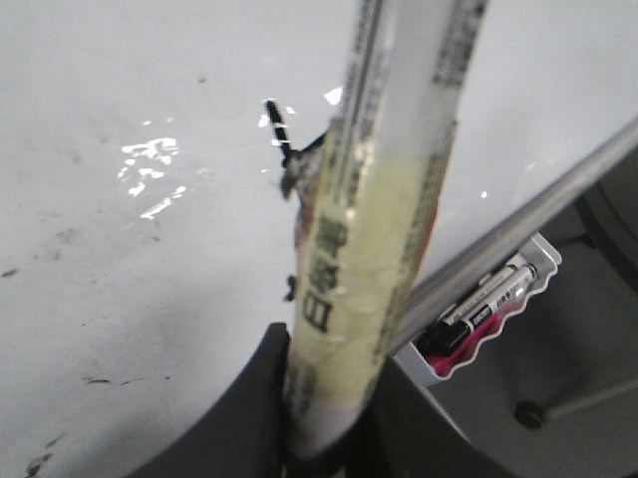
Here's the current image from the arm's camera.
From the viewpoint of this photo, the marker at x=385, y=240 is 78 millimetres away.
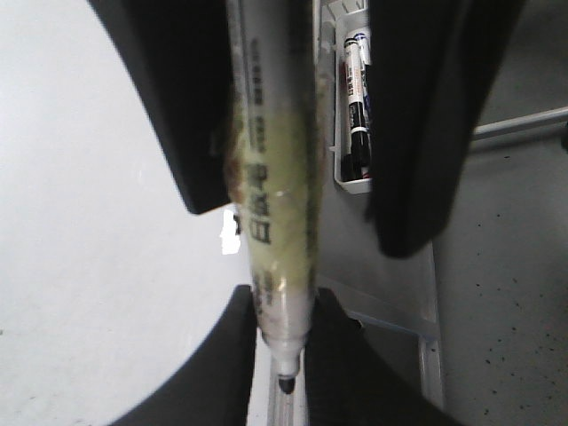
From the viewpoint of this photo, the white marker at x=280, y=223 is 86 millimetres away.
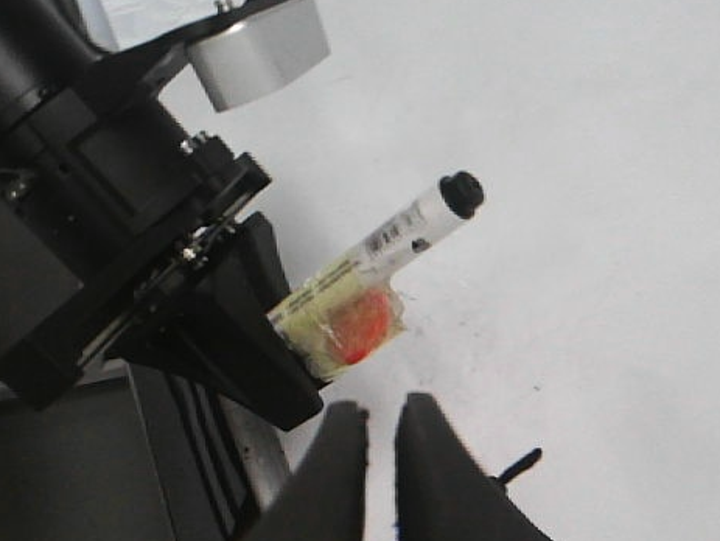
From the viewpoint of this photo, the marker at x=392, y=246 is 269 millimetres away.
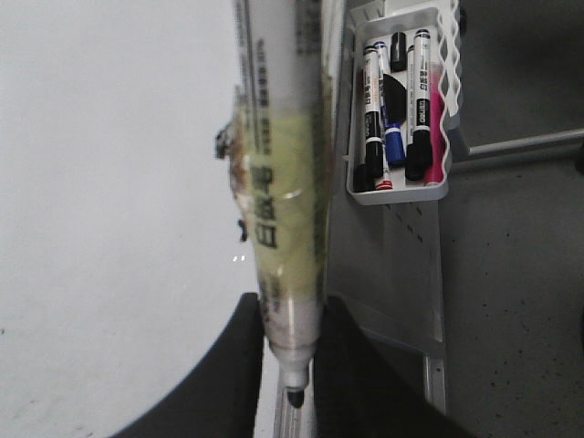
From the viewpoint of this photo, the marker at x=284, y=182 is 80 millimetres away.
